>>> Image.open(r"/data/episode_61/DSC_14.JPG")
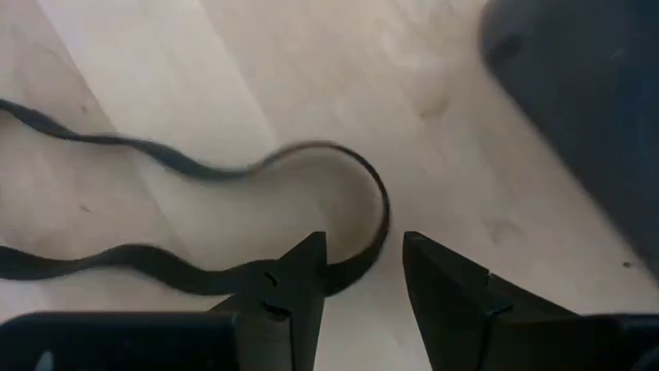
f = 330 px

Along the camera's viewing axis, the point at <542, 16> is 120 mm out.
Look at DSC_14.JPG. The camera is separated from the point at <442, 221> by 117 mm.
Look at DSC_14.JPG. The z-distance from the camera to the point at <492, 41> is 118 mm.
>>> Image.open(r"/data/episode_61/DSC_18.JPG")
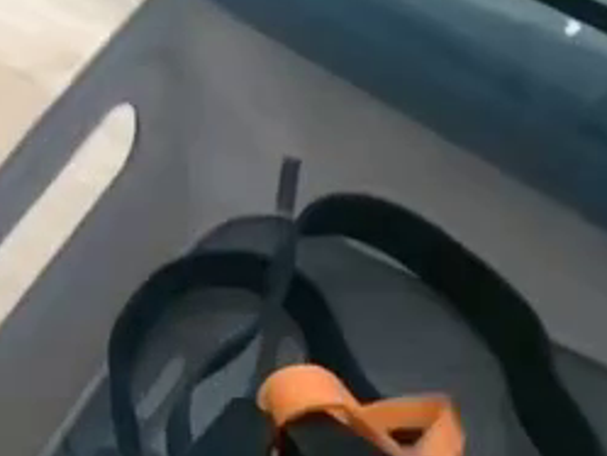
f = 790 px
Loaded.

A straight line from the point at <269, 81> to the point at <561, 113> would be 63 mm long.
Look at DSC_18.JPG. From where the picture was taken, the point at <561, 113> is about 169 mm away.
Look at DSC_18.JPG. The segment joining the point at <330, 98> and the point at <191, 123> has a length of 34 mm.
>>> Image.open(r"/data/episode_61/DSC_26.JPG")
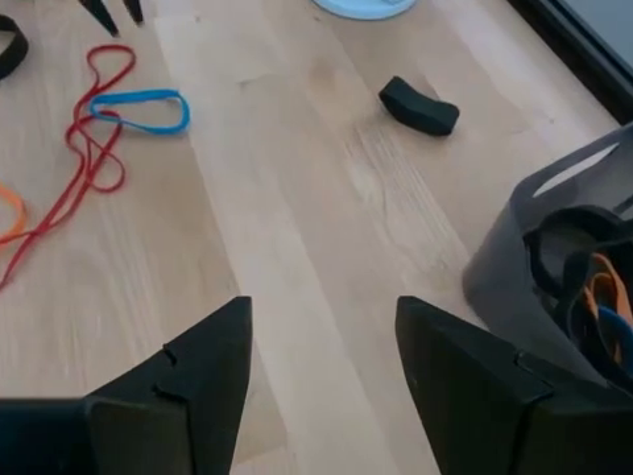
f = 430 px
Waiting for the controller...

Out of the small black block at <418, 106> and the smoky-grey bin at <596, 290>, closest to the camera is the smoky-grey bin.
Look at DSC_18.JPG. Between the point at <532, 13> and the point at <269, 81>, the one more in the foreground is the point at <269, 81>.
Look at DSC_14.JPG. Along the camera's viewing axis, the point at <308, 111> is 115 mm out.
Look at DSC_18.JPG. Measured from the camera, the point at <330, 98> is 191 mm away.
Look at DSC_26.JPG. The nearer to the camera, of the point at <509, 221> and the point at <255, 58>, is the point at <509, 221>.
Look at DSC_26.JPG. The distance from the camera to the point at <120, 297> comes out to 239 mm.
